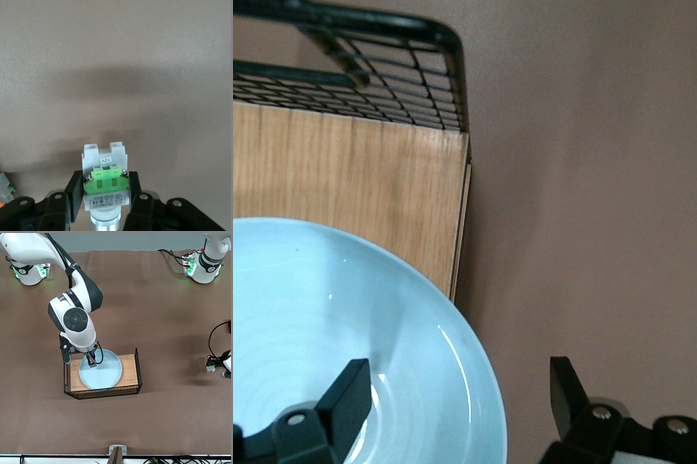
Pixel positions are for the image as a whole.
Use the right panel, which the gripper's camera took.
Operator: is the gripper right of the plate seen at (290, 330)
Write 1 for yes and 0 for no.
Robot: 1
Operator: on the wrist cam picture how far up or down is the plate seen at (290, 330) from where the fingers aim
Answer in cm. Count up as positive.
Robot: +2.0
